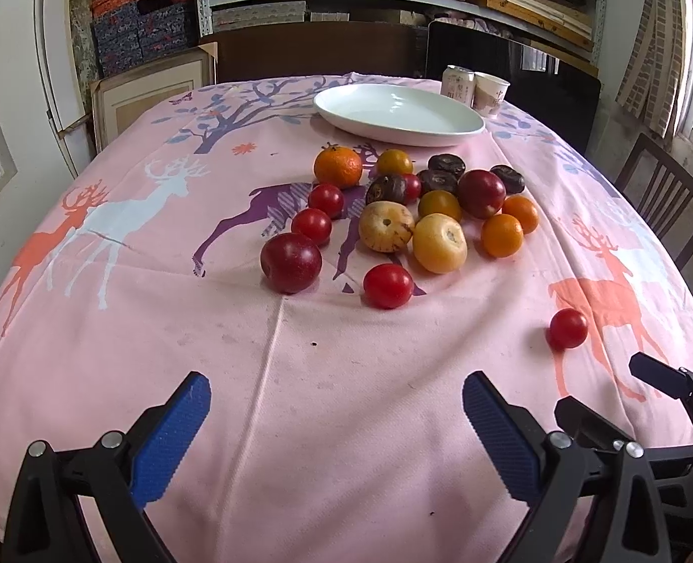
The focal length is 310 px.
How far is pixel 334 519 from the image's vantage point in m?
0.11

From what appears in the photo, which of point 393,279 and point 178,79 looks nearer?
point 393,279

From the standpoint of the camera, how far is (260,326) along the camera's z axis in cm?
18.5

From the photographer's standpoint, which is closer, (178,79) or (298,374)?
(298,374)

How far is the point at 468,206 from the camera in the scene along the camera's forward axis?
229mm

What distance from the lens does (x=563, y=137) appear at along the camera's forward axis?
1137 millimetres

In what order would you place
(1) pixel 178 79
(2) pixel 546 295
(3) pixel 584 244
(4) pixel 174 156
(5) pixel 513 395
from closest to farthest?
(5) pixel 513 395
(2) pixel 546 295
(3) pixel 584 244
(4) pixel 174 156
(1) pixel 178 79

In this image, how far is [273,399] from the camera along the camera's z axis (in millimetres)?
153

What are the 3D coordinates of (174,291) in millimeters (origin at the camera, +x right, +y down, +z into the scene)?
(-124, 7, 199)

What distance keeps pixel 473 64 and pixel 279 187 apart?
10.083ft

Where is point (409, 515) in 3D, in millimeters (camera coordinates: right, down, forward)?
(30, 106, 109)

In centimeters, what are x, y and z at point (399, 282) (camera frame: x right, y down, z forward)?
(3.2, 0.0, 18.7)

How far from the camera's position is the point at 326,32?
93.7 cm

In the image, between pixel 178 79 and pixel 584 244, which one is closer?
pixel 584 244

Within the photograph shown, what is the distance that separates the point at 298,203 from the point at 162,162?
21.8cm

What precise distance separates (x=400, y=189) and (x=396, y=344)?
128mm

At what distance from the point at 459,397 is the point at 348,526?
88 millimetres

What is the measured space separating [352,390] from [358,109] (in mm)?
440

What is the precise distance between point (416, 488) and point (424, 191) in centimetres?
24.4

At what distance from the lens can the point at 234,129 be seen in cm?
39.5

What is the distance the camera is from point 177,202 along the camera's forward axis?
27.1 cm

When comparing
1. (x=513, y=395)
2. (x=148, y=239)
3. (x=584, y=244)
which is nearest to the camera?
(x=513, y=395)

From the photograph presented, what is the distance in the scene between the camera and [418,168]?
1.067ft
